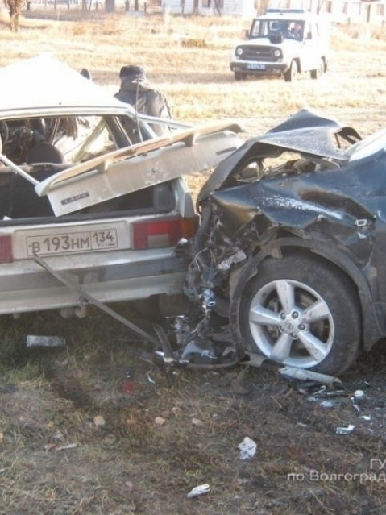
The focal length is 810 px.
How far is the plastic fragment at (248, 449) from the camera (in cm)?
387.9
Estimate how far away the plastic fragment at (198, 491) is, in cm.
354.3
